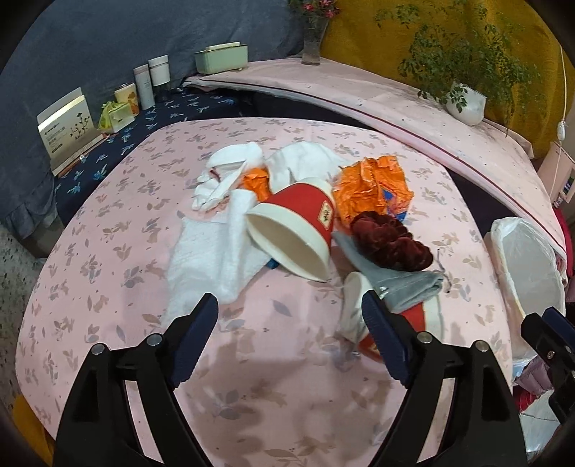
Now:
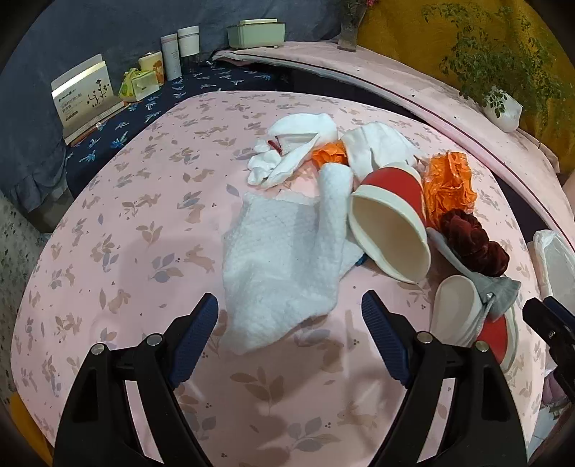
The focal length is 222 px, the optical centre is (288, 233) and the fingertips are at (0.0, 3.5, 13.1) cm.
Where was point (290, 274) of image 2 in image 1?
[212, 276]
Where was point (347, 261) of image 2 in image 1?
[254, 265]
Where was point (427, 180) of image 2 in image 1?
[336, 188]
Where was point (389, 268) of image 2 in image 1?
[297, 269]
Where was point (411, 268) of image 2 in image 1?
[314, 268]
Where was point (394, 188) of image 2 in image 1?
[286, 203]
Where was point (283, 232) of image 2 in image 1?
[208, 245]
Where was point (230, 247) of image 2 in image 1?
[171, 258]
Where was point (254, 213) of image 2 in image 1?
[187, 233]
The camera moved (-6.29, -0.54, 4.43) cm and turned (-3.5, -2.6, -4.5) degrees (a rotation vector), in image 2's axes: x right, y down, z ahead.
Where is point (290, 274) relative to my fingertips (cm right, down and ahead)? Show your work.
Match in image 1: (212, 276)
Lens distortion: too large to triangulate
Depth ≈ 13.7 cm
Right of the camera = (x - centre x) · depth / focal length = (290 - 288) · 13.7 / 222 = 0.1 cm
Down from the camera = (y - centre y) · depth / focal length = (274 - 233) · 13.7 / 222 = 2.5 cm
From the fingertips = (right, down, depth) - fingertips = (0.1, 2.5, 13.7) - (0.0, 3.5, 13.1) = (0.1, -1.0, 0.6) cm
Between the fingers? maybe
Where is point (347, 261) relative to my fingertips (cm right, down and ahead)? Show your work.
Match in image 1: (254, 265)
Lens distortion: small
Without the rotation = (254, 265) rotated by (3.5, 2.6, 4.5) degrees = (263, 249)
Disparity in x = 263 - 347 = -84 px
Pixels from centre = 263 - 288 = -25 px
Depth = (focal length · move right - pixels from centre · move ahead) / disparity = (222 · (-6.29) - (-25) · 4.43) / (-84) = (-1396.38 - (-110.75)) / (-84) = -1285.63 / (-84) = 15.3 cm
Right of the camera ≈ 4.3 cm
Down from the camera ≈ 2.0 cm
From the fingertips = (right, down, depth) - fingertips = (4.3, 2.0, 15.3) - (0.0, 3.5, 13.1) = (4.3, -1.5, 2.2) cm
Between the fingers? no
